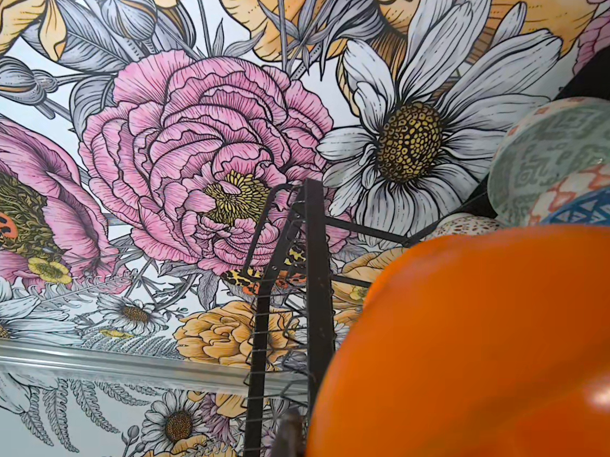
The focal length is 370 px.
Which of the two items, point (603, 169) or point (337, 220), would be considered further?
point (337, 220)

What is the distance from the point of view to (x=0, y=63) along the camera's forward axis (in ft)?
1.184

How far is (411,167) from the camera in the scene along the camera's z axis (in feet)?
1.478

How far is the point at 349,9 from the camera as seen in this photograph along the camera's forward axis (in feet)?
1.066

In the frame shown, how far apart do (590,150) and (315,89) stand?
0.244 metres

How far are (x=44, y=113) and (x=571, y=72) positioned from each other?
0.561 m

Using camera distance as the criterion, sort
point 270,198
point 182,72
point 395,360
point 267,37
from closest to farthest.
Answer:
point 395,360
point 267,37
point 182,72
point 270,198

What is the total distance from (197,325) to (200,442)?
0.234m

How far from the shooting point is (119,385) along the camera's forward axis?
29.99 inches

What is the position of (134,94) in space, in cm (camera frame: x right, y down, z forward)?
(-17.9, -13.2, 38.3)

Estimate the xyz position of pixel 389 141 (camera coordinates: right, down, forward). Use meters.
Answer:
(0.099, -0.096, 0.423)

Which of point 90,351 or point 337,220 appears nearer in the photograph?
point 337,220

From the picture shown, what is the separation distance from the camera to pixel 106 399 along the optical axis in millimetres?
740

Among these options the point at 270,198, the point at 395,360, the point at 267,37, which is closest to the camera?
the point at 395,360

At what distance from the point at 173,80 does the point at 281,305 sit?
411 mm

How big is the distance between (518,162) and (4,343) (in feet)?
2.953

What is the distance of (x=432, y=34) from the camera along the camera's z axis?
0.340m

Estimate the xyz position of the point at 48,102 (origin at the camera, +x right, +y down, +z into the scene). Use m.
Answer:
(-0.271, -0.126, 0.390)

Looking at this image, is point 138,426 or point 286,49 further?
point 138,426

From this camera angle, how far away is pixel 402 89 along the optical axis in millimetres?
379

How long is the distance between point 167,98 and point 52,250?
32.6cm

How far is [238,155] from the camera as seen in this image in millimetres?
435

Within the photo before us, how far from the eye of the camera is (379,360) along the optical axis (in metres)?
0.069
